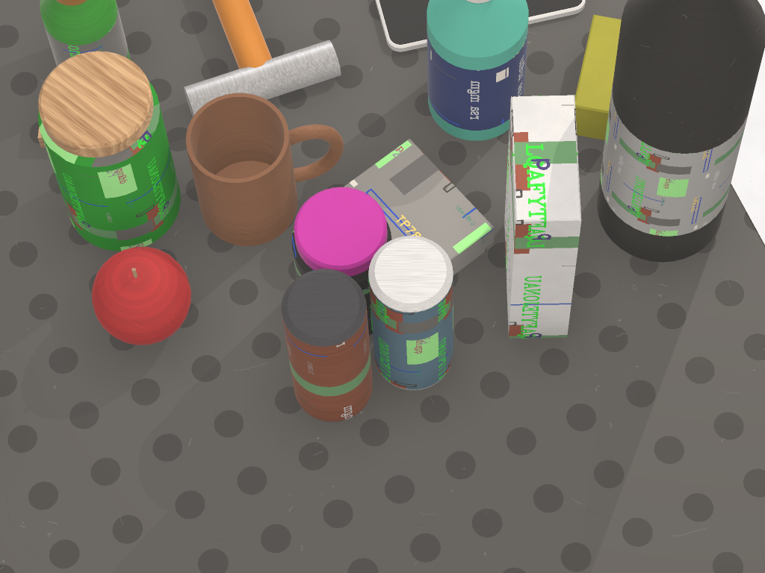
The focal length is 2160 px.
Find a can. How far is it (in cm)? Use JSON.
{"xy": [328, 344], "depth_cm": 133.1}
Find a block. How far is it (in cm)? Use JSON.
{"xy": [597, 77], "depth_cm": 151.2}
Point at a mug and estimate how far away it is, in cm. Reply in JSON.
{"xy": [244, 151], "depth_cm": 152.1}
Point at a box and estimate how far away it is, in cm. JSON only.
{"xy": [541, 215], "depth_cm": 131.4}
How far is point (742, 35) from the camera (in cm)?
127.3
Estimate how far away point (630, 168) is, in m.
1.40
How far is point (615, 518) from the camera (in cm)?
141.5
